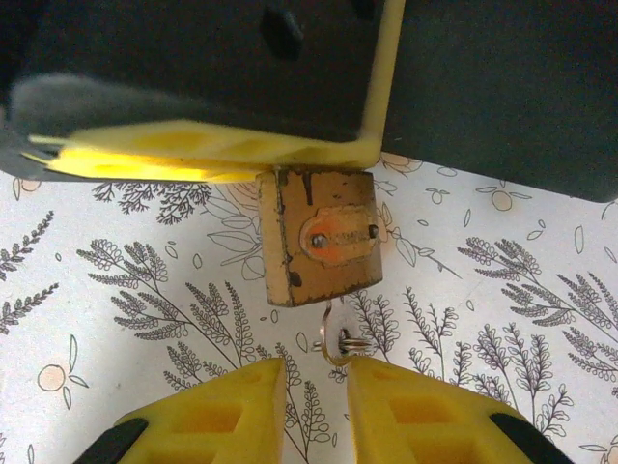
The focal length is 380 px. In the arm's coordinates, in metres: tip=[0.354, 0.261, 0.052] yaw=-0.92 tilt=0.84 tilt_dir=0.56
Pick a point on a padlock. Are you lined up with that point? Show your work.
Padlock: pixel (321, 237)
Where the gripper would land, going straight down: (305, 380)
Offset right in the image ≈ -0.003 m
Offset up in the image ≈ 0.025 m
Image right, in the arm's axes = (cos(yaw), sin(yaw)) = (cos(-0.92), sin(-0.92)) = (0.606, -0.796)
Image up, in the arm's axes = (-sin(yaw), cos(yaw)) = (0.796, 0.606)
Move = offset right * image right + offset up * image up = -0.003 * (0.606, -0.796) + 0.025 * (0.796, 0.606) = (0.018, 0.018) m
Target = tip + move = (0.354, 0.261) + (0.018, 0.018) = (0.372, 0.279) m
Distance to move = sqrt(0.018^2 + 0.018^2) = 0.025 m
Lined up (within 0.02 m)? 0.025 >= 0.02, so no
